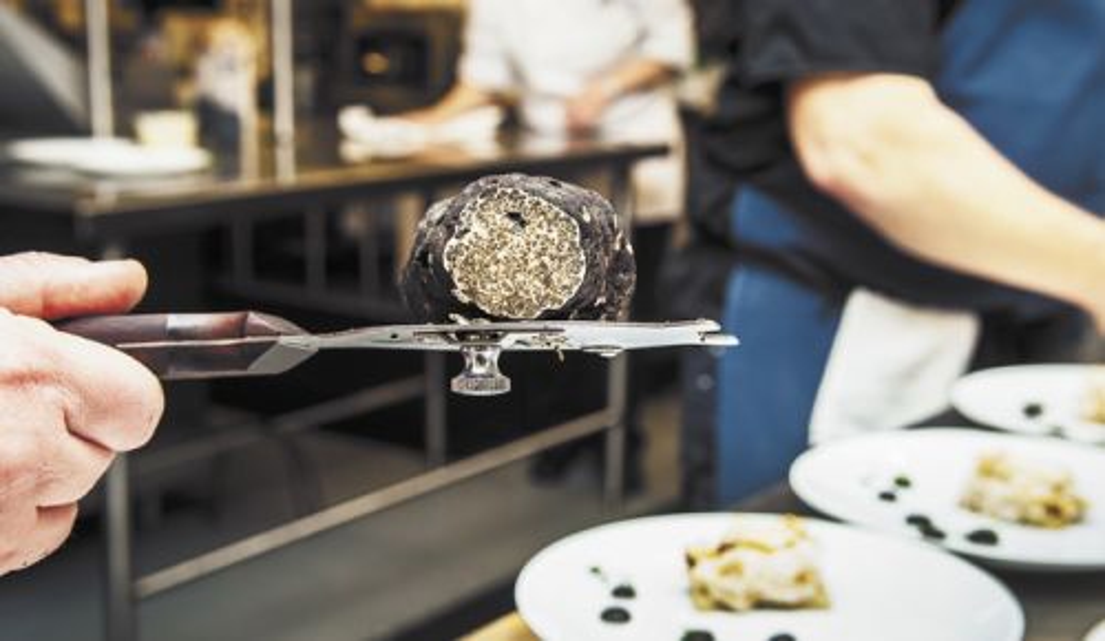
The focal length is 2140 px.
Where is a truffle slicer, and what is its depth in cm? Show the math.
Pixel: (297, 345)
Edge pixels: (58, 326), (734, 339)
Size in the image = √((734 - 58)² + (339 - 326)²) = 676 px
Real size ≈ 18.5 cm
Depth = focal length × real size / size in the image = 2140 × 18.5 / 676 = 58.6 cm
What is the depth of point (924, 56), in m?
1.450
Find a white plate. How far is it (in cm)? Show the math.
Pixel: (109, 155)
Edge pixels: (7, 149), (208, 164)
Size in the image = √((208 - 7)² + (164 - 149)²) = 202 px
Real size ≈ 24.7 cm
Depth = focal length × real size / size in the image = 2140 × 24.7 / 202 = 261.7 cm
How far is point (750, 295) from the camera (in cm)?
168.8
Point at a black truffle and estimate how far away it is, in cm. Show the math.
Pixel: (520, 255)
Edge pixels: (407, 261), (630, 250)
Size in the image = √((630 - 407)² + (261 - 250)²) = 223 px
Real size ≈ 6.2 cm
Depth = focal length × real size / size in the image = 2140 × 6.2 / 223 = 59.5 cm
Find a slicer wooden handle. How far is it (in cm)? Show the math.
Pixel: (182, 343)
Edge pixels: (56, 326), (310, 352)
Size in the image = √((310 - 56)² + (352 - 326)²) = 255 px
Real size ≈ 7.1 cm
Depth = focal length × real size / size in the image = 2140 × 7.1 / 255 = 59.6 cm
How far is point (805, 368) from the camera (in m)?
1.685
